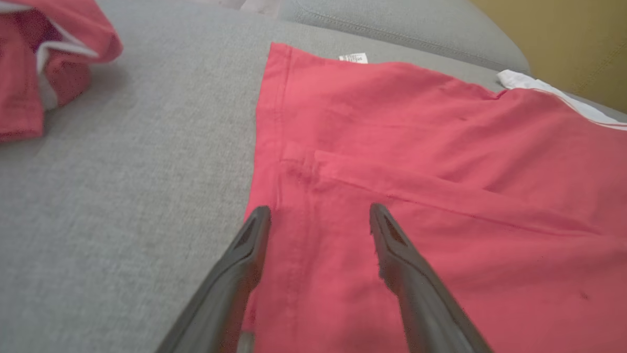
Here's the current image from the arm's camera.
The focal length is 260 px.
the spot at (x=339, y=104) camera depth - 18 cm
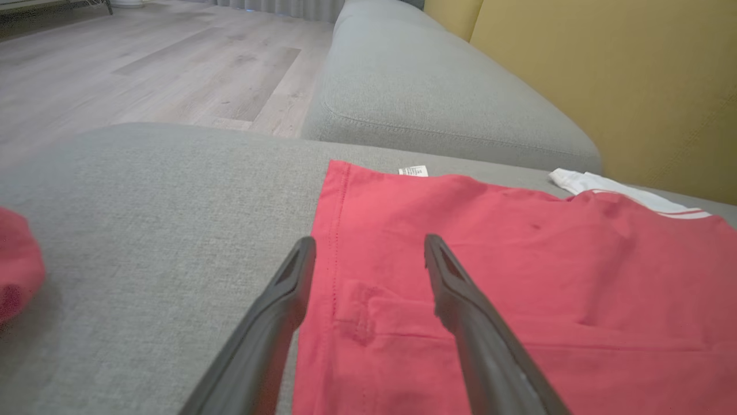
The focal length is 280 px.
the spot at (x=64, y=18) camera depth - 180 cm
